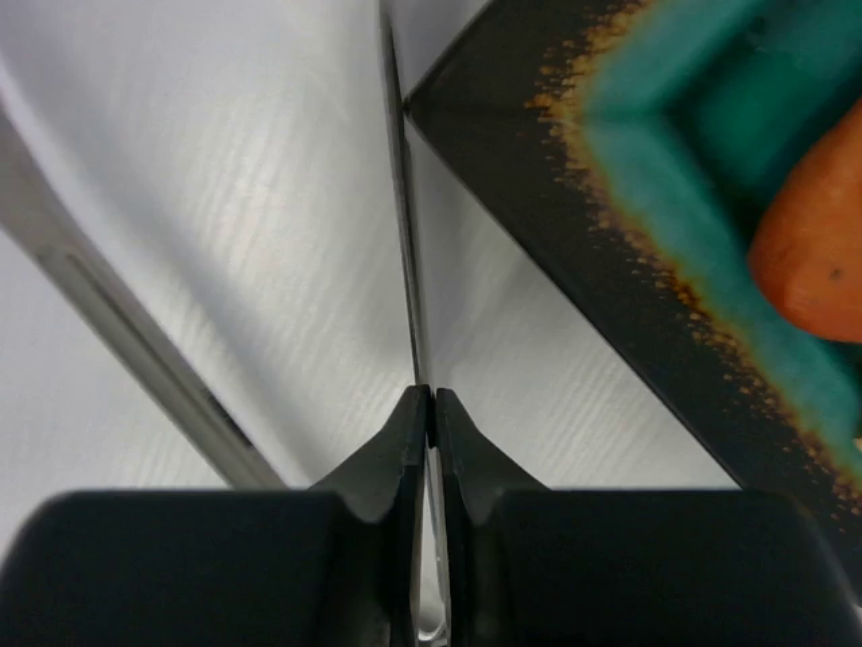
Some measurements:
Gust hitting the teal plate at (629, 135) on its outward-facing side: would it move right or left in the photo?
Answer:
left
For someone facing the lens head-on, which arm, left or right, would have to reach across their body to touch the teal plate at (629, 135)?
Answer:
right
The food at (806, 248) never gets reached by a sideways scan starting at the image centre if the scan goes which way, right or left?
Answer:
left
